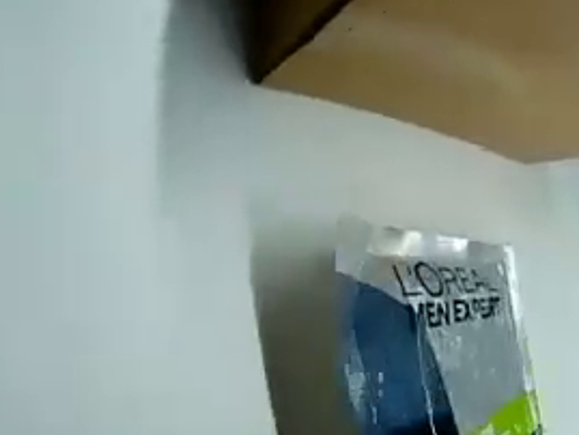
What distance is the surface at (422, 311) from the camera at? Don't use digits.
twelve centimetres

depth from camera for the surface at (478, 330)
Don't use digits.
fourteen centimetres

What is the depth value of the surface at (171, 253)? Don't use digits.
eleven centimetres

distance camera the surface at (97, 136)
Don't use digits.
eleven centimetres

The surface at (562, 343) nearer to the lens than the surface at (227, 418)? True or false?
false

